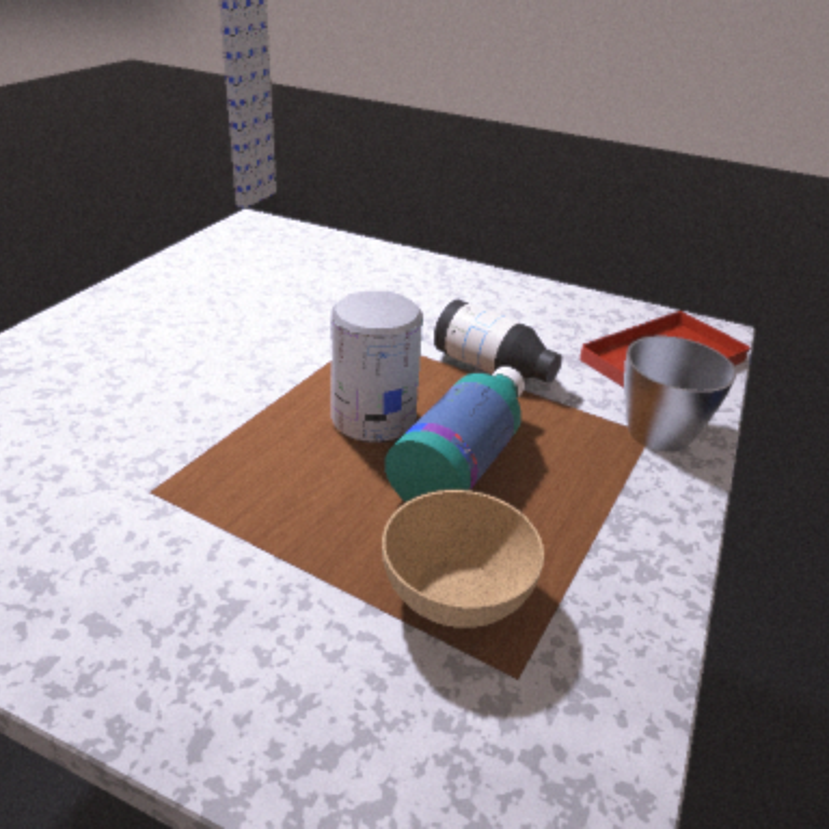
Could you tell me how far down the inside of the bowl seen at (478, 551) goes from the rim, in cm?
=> 4 cm
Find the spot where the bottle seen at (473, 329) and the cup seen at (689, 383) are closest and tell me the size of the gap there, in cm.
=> 6 cm
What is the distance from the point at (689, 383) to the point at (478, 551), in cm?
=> 28 cm
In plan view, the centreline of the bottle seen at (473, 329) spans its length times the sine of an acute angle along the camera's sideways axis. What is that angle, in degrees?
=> 54 deg
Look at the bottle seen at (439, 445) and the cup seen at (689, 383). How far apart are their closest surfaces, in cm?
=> 9 cm
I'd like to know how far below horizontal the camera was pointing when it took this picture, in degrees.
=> 35 deg
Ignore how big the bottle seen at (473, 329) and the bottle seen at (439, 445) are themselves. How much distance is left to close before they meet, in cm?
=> 3 cm
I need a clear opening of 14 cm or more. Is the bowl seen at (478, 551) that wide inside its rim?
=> no
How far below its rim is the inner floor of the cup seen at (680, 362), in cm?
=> 7 cm
